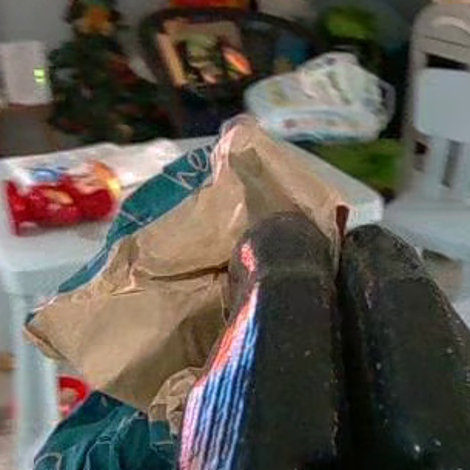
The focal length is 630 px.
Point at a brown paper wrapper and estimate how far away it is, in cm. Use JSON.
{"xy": [145, 321], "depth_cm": 10.9}
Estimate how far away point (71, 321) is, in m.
0.113
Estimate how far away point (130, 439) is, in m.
0.106
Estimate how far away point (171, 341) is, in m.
0.106
